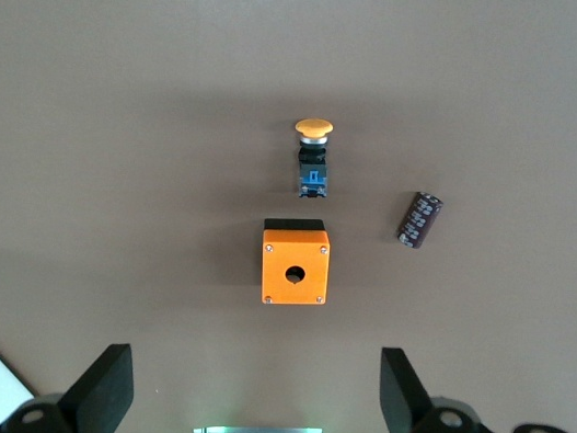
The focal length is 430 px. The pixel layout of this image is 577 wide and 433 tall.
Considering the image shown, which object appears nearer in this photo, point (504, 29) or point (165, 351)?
point (504, 29)

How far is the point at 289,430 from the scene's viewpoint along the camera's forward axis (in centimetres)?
65.5

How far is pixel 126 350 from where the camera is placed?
0.488ft

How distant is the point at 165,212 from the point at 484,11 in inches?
15.90

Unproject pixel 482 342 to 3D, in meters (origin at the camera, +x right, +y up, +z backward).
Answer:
(0.272, -0.176, -0.596)

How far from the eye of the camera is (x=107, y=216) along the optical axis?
0.497 metres

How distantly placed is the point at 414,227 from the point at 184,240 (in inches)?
10.73

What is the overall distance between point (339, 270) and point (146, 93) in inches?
12.09

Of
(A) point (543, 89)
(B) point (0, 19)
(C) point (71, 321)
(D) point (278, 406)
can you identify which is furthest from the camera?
(D) point (278, 406)

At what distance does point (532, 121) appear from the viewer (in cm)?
46.6

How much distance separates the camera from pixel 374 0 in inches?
16.12

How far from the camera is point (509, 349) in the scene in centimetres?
60.3

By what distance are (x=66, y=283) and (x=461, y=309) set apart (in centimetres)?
51.5

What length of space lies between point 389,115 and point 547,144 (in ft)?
0.623

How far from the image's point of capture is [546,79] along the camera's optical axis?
1.466 ft

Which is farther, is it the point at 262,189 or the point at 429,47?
the point at 262,189

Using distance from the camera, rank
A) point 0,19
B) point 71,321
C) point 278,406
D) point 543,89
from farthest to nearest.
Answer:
point 278,406
point 71,321
point 543,89
point 0,19

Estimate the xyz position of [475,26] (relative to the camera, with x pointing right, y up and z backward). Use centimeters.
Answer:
(19.1, 19.3, -42.3)

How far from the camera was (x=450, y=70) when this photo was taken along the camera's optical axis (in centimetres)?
44.0

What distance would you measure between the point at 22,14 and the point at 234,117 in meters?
0.227

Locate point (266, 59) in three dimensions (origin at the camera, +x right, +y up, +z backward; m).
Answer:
(-0.023, 0.161, -0.429)

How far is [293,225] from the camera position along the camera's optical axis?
1.632 ft

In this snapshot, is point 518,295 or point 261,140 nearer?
point 261,140
